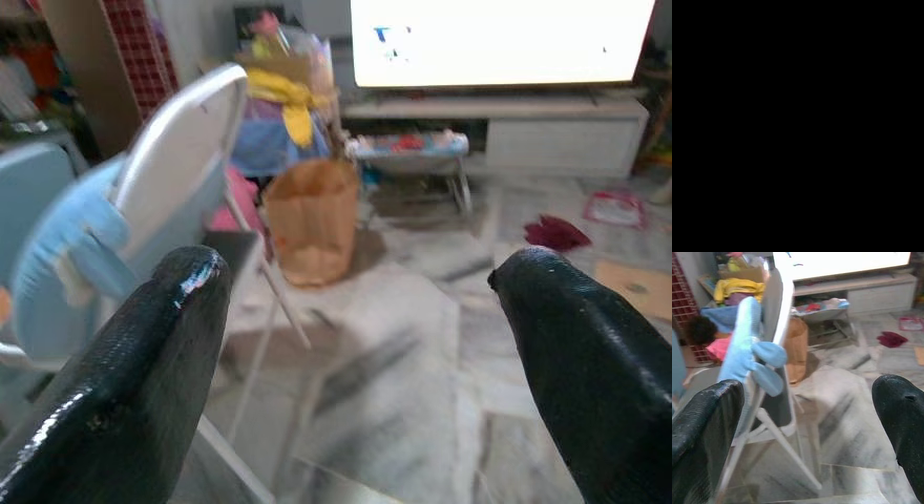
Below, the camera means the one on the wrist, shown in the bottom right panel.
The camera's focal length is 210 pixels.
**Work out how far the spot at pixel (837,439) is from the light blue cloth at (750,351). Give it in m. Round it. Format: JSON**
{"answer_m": 0.72}

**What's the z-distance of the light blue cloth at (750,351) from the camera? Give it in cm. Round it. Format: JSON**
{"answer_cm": 43}

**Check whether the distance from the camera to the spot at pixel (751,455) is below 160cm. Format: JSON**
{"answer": true}

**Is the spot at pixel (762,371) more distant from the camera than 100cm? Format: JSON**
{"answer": false}

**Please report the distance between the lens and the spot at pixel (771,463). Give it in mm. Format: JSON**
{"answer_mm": 948}

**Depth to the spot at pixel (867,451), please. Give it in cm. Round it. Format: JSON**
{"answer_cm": 94}

